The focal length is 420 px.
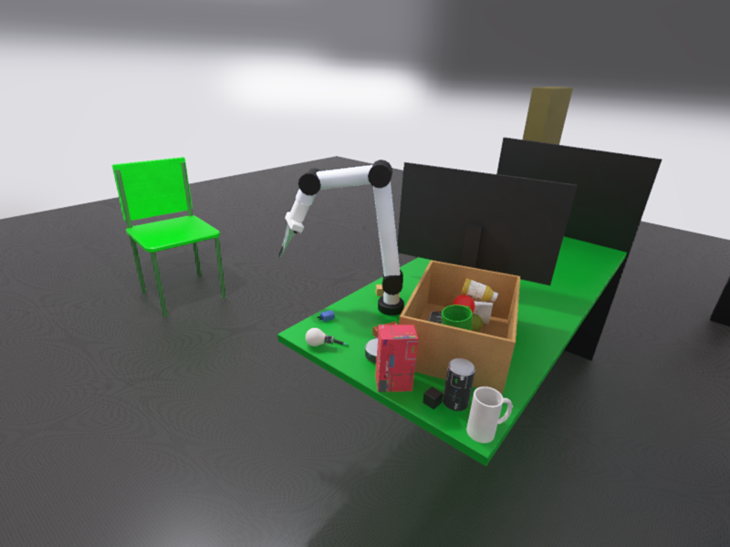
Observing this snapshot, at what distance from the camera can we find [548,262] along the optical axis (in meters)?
1.459

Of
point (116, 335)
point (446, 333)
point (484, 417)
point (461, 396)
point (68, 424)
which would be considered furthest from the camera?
point (116, 335)

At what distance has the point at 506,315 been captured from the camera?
4.803 feet

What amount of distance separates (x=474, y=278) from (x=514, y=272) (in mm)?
179

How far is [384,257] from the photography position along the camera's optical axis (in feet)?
4.581

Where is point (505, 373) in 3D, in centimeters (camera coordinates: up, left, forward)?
(-26.1, -36.6, 110.7)

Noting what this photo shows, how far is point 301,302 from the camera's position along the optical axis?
9.212ft

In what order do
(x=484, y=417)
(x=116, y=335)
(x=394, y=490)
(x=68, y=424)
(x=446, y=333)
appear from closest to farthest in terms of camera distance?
(x=484, y=417) → (x=446, y=333) → (x=394, y=490) → (x=68, y=424) → (x=116, y=335)

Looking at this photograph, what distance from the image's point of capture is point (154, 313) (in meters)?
2.618

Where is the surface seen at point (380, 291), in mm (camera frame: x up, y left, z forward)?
(-66, -59, 1578)

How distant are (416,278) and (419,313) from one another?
0.343 metres

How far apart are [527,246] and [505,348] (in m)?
0.526

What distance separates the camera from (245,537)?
1.420 meters

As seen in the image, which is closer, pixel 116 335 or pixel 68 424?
pixel 68 424

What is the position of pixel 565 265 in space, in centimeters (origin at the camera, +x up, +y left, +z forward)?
(3.5, -90.0, 190.5)

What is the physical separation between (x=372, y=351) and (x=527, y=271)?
0.662m

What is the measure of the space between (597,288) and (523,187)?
0.629 meters

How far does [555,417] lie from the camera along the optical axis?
1971 millimetres

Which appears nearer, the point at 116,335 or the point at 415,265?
the point at 415,265

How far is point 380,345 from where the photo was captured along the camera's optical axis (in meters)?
1.077

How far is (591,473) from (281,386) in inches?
54.97

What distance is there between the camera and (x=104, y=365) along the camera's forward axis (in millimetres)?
2167

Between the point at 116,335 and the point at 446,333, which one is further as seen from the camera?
the point at 116,335
